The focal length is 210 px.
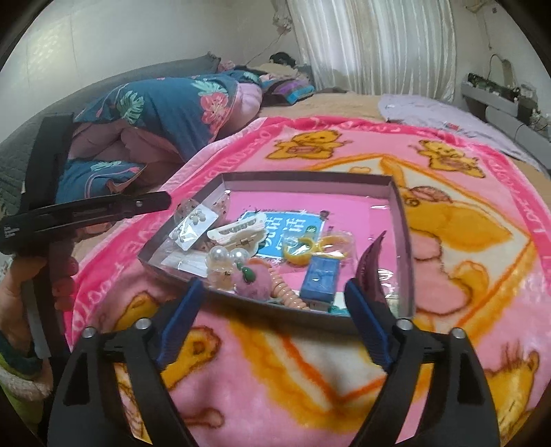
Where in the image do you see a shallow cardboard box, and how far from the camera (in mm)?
(310,181), 327 mm

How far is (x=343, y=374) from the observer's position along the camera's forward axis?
0.129 m

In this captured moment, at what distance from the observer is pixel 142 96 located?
15.18 inches

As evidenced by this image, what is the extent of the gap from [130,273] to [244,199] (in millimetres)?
224

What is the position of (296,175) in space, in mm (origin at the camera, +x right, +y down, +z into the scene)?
(37, -81, 332)

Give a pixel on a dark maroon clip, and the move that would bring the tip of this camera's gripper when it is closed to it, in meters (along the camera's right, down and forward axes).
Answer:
(373, 271), offset (0.087, 0.004, 0.040)

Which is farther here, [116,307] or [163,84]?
[163,84]

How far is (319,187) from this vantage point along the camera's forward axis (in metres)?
0.326

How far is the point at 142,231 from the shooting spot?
1.150 feet

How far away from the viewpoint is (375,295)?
0.148 meters

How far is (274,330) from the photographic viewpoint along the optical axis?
0.172m

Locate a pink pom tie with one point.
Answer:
(255, 280)

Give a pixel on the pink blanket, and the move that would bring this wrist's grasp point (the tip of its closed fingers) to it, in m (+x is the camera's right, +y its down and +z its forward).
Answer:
(275, 378), offset (0.001, 0.085, 0.007)

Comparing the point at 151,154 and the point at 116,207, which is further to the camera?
the point at 151,154

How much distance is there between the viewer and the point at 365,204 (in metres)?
0.287

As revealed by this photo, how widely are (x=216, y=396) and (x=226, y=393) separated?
0.40 inches

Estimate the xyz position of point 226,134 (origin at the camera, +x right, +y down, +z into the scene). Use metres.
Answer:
(-0.174, -0.340, 0.724)

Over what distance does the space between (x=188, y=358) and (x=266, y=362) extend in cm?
7.3

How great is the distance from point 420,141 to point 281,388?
62.6cm

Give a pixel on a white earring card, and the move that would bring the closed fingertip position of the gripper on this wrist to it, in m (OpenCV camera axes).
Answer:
(194, 224), offset (-0.103, -0.039, 0.131)

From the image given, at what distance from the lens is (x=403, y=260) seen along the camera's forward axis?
7.08 inches

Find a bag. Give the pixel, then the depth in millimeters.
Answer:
(310, 249), 227 millimeters
